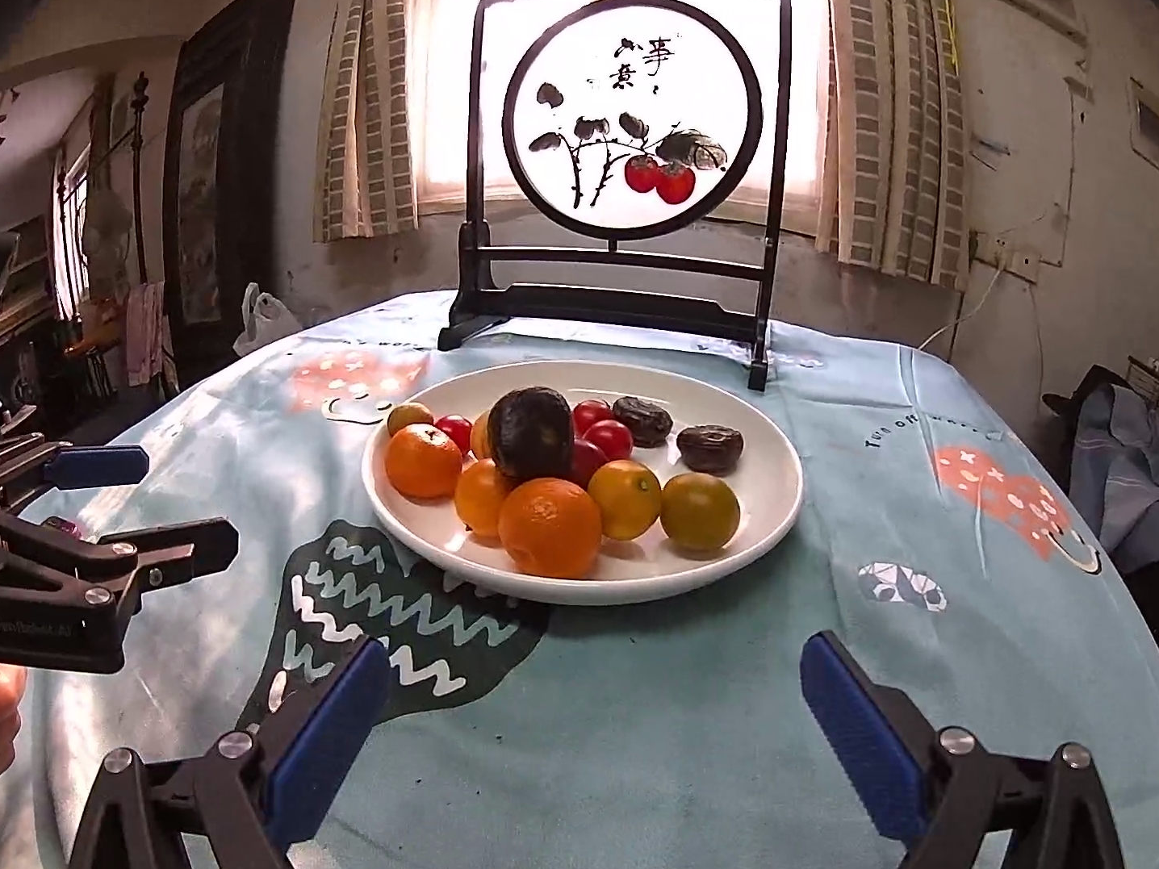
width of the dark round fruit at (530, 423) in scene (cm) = 4.0
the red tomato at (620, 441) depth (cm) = 30.0
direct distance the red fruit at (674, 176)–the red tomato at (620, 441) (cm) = 32.9
